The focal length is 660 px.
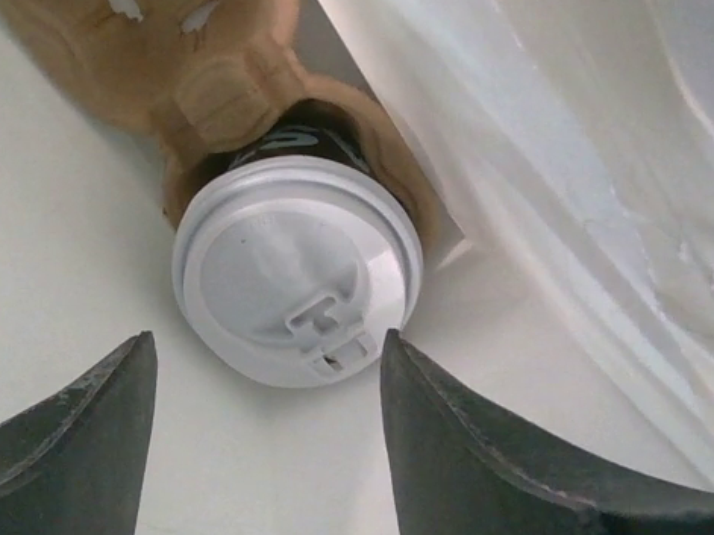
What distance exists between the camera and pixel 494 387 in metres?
0.406

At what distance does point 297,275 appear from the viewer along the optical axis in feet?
0.791

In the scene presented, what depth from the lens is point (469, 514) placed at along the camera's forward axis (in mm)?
87

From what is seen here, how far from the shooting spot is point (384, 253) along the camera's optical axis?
241 mm

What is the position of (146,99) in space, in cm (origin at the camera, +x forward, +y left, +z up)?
(27.6, 9.2, 7.3)

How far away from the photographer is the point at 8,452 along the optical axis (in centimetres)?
7.8

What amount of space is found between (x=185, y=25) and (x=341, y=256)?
0.123m

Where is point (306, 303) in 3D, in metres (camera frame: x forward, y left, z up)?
(0.244, 0.019, -0.014)

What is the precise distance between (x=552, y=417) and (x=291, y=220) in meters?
0.265

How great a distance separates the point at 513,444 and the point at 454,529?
0.015 m

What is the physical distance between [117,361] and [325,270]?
0.128 m

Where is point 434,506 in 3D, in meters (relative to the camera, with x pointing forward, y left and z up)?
(0.104, -0.012, -0.037)

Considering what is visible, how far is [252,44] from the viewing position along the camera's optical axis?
10.15 inches

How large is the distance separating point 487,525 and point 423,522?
3.3cm

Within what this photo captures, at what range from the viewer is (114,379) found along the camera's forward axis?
10.8 centimetres

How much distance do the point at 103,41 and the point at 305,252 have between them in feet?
0.432

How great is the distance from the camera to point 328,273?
0.793 ft

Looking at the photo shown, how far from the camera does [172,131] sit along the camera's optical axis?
278 millimetres
